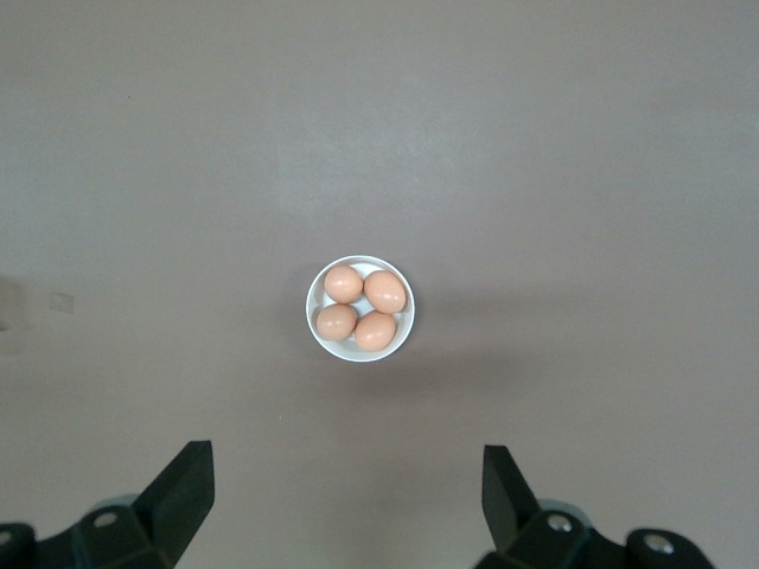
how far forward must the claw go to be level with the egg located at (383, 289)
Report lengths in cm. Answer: approx. 34.1 cm
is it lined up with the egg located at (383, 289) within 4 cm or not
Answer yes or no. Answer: yes
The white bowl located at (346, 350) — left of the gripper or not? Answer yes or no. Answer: yes
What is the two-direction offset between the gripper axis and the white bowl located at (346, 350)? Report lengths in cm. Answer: 2.6 cm to the left / 5.3 cm down
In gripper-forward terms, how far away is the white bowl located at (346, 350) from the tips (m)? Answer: approx. 0.350 m
